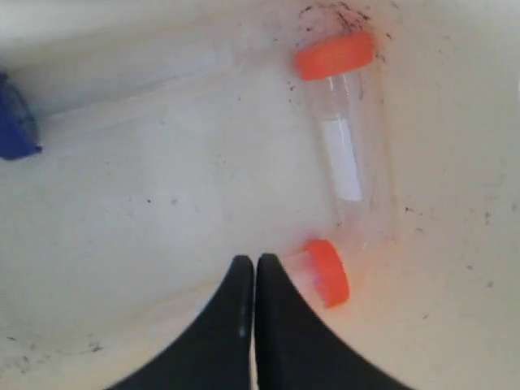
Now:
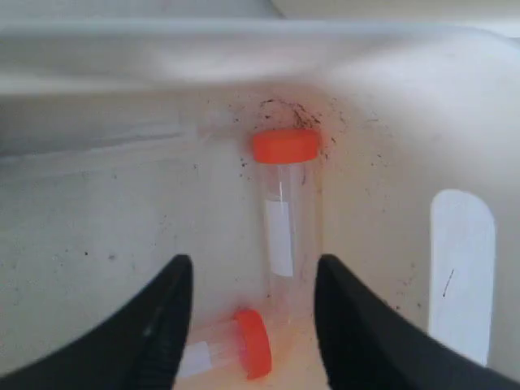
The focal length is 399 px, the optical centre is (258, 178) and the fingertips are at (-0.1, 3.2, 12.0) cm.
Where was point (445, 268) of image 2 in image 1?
out of view
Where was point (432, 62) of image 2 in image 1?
out of view
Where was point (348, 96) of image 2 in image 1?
out of view
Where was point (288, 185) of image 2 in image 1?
[344, 104]
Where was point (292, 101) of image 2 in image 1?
[333, 2]
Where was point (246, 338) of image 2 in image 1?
[319, 268]
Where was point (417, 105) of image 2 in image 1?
out of view
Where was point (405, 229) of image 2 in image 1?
[490, 123]
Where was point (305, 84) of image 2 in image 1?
out of view
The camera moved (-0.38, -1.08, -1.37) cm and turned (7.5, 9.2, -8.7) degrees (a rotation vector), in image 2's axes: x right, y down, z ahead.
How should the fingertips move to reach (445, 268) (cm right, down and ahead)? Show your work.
Same point in image 1: out of view, so can't triangulate
Depth by eye ~ 15.1 cm
Right of the camera = (x - centre x) * depth / focal length = (445 - 258) * 15.1 / 399 = 7.1 cm
Down from the camera = (y - centre y) * depth / focal length = (268 - 178) * 15.1 / 399 = 3.4 cm
From the fingertips = (right, down, depth) - fingertips = (7.1, 3.4, 15.1) - (-0.1, 3.2, 12.0) = (7.2, 0.2, 3.1) cm
Between the fingers? no
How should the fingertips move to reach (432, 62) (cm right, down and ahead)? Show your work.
Same point in image 1: out of view, so can't triangulate
Depth by eye ~ 11.0 cm
Right of the camera = (x - centre x) * depth / focal length = (432 - 258) * 11.0 / 399 = 4.8 cm
Down from the camera = (y - centre y) * depth / focal length = (62 - 178) * 11.0 / 399 = -3.2 cm
From the fingertips = (right, down, depth) - fingertips = (4.8, -3.2, 11.0) - (-0.1, 3.2, 12.0) = (4.9, -6.4, -1.0) cm
Between the fingers? no
